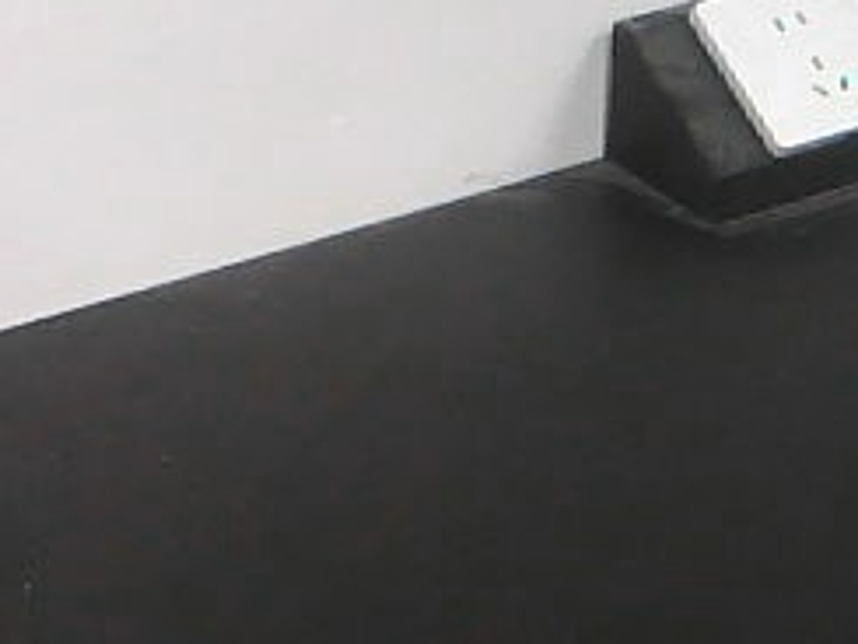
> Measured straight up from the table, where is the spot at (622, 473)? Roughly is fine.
0 inches
